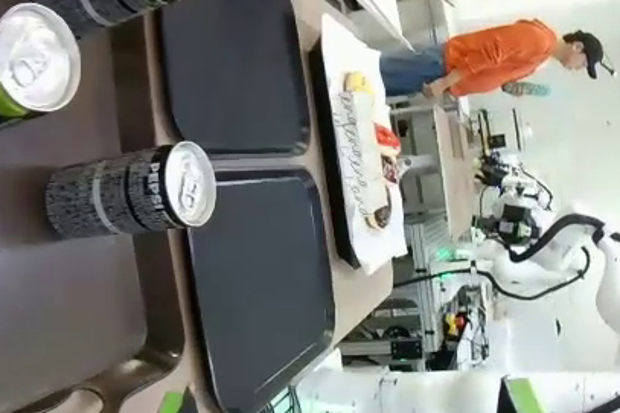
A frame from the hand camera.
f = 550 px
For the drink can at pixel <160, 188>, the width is 5 centimeters.
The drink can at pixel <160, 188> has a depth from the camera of 31 centimeters.
